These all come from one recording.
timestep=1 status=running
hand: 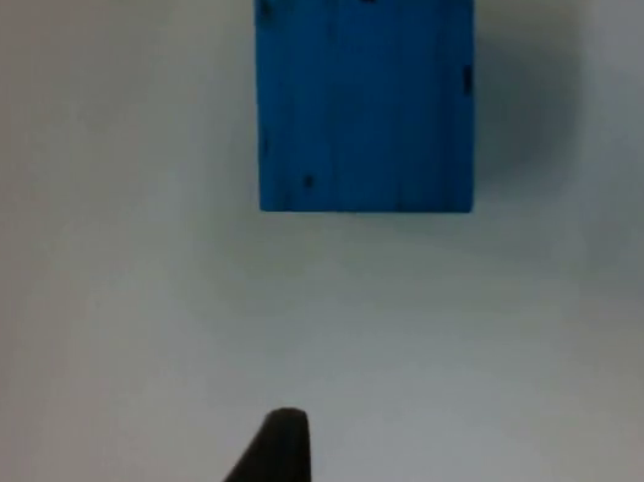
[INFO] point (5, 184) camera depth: 233 millimetres
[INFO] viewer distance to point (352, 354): 221 millimetres
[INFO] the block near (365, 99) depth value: 171 millimetres
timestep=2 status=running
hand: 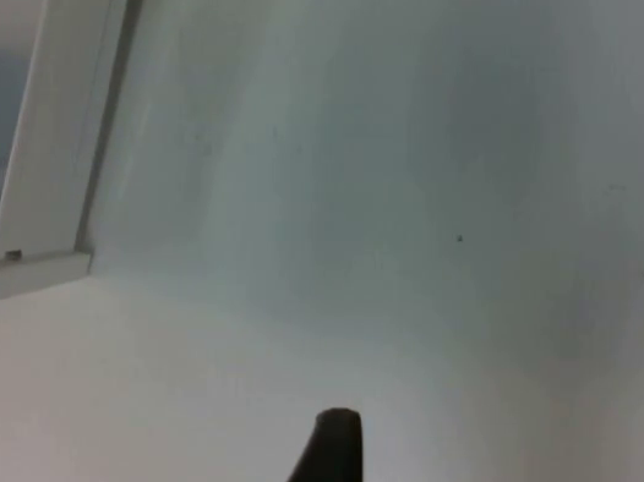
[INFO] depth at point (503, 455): 293 millimetres
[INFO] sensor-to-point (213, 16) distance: 324 millimetres
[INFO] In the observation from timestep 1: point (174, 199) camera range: 227 millimetres
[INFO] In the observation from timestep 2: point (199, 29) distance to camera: 324 millimetres
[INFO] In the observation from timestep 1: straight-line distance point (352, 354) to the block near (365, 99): 83 millimetres
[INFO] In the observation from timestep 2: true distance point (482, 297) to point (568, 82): 94 millimetres
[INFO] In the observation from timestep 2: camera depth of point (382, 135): 311 millimetres
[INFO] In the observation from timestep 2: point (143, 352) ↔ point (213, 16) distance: 146 millimetres
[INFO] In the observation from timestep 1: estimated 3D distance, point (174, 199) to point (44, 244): 43 millimetres
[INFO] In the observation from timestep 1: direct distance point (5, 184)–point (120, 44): 56 millimetres
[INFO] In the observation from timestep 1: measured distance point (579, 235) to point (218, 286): 107 millimetres
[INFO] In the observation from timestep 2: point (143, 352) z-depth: 314 millimetres
